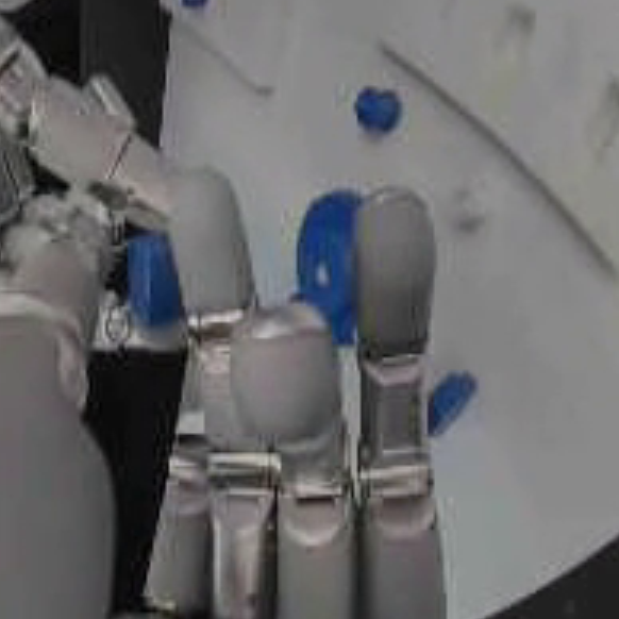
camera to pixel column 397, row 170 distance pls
19.2 cm
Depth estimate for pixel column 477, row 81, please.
14.9 cm
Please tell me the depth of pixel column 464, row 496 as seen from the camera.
18.8 cm
